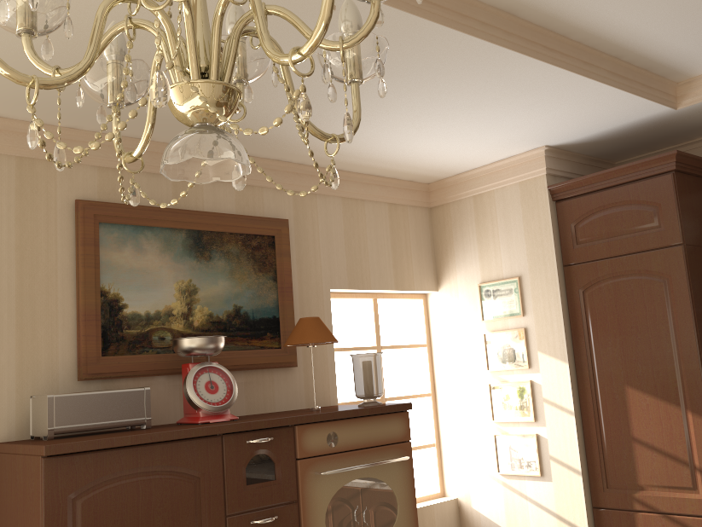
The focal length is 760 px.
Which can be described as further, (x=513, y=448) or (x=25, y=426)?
(x=513, y=448)

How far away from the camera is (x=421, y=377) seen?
167 inches

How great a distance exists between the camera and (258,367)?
3306 mm

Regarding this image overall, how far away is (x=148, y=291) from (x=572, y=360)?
195 cm

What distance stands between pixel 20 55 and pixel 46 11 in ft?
5.21

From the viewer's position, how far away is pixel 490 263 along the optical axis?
390cm

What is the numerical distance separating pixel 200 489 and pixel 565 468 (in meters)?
1.79

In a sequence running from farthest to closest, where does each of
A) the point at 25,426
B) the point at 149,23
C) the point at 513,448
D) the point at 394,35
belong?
the point at 513,448
the point at 25,426
the point at 394,35
the point at 149,23

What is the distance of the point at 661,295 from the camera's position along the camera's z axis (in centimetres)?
322

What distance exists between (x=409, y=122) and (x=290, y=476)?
1.48 meters

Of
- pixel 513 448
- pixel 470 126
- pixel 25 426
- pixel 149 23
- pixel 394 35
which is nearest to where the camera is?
pixel 149 23

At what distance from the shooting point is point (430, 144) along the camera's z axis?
346 centimetres

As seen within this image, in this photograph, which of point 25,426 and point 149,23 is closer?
point 149,23

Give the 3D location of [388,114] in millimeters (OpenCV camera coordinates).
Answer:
(151, -598, 3026)

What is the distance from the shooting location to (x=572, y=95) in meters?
2.95

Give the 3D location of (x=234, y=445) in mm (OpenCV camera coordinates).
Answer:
(-404, 635, 2667)

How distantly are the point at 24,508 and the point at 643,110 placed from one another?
278 centimetres

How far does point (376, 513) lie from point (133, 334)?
1.19 meters

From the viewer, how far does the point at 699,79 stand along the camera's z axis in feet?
10.2

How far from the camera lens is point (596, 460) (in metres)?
3.43

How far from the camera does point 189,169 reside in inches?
34.8

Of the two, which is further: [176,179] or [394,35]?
[394,35]

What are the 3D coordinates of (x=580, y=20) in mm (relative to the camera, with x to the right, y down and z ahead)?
(776, -824, 2522)
